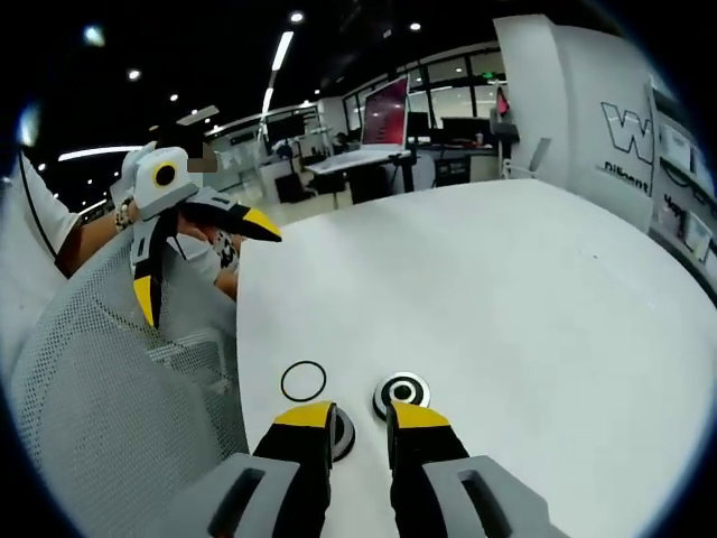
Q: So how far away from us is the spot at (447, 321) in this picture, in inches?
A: 9.2 in.
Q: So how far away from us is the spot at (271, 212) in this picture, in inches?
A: 120.5 in.
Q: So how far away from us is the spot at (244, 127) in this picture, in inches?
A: 142.0 in.
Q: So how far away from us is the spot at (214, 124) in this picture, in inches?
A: 128.9 in.
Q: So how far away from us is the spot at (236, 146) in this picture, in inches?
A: 147.7 in.
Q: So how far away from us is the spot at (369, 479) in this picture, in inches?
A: 4.9 in.
